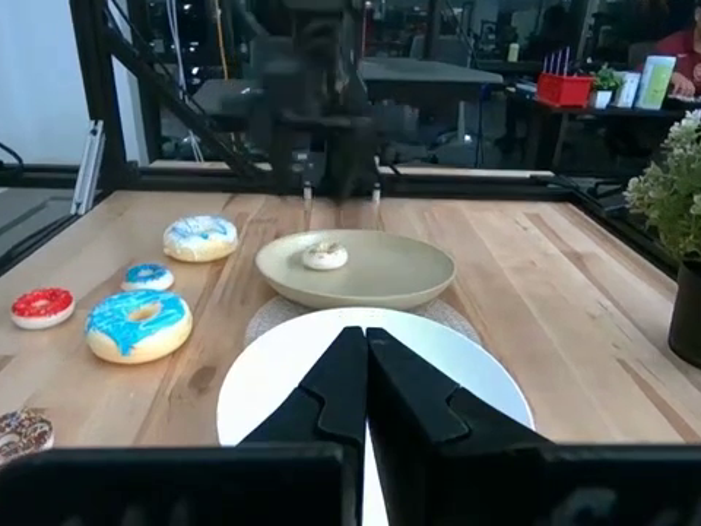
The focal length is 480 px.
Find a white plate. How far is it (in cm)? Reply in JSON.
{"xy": [275, 363], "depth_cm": 33.7}
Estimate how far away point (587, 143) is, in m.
2.794
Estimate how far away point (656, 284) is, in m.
0.510
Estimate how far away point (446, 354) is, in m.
0.350
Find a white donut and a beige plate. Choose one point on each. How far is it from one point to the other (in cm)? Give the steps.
White donut: at (200, 238), depth ≈ 52.7 cm
Beige plate: at (395, 275), depth ≈ 49.0 cm
Offset in the image plane ≈ 21.3 cm
Depth offset = 52.7 − 49.0 = 3.7 cm
Total distance = √(offset in the image plane² + depth offset²) = √(21.3² + 3.7²) = 21.6 cm
